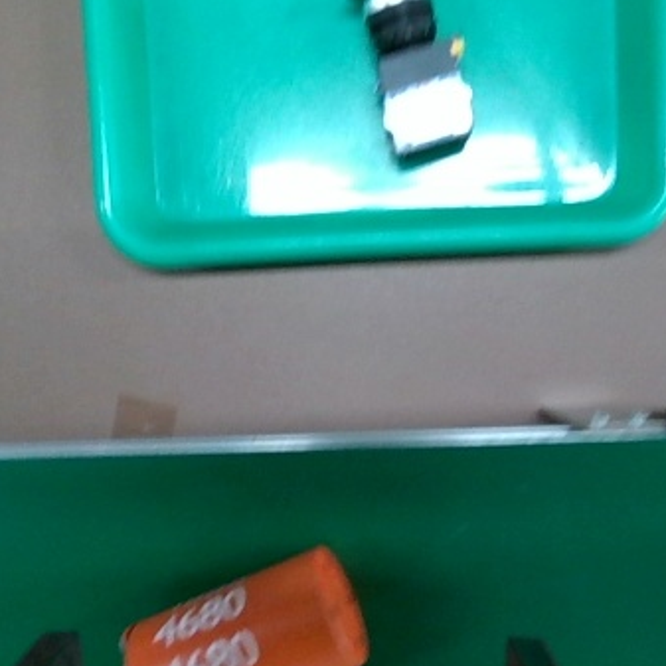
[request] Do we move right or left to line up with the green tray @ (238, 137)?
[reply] Left.
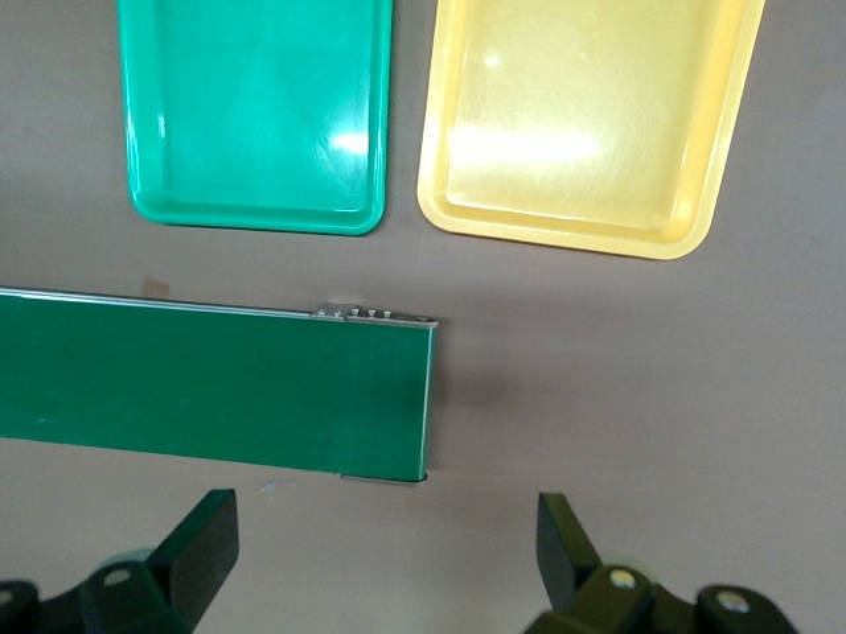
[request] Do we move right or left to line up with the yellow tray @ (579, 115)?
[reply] Right.
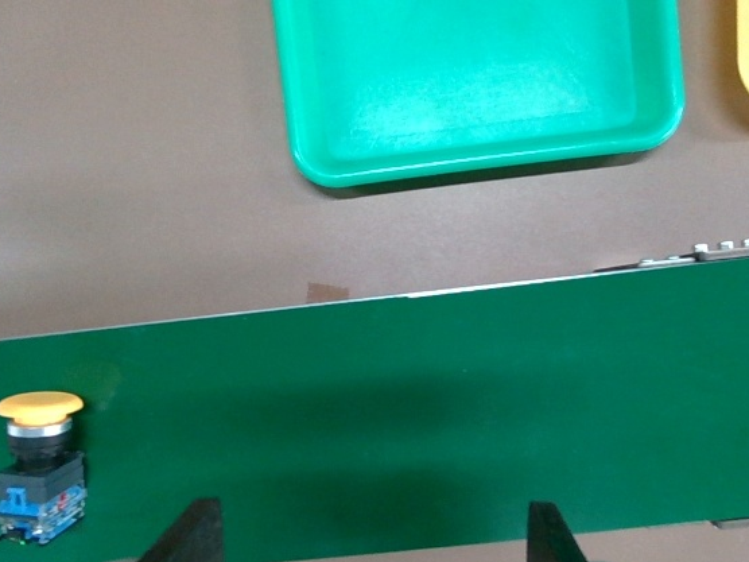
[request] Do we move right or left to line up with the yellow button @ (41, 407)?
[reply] Left.
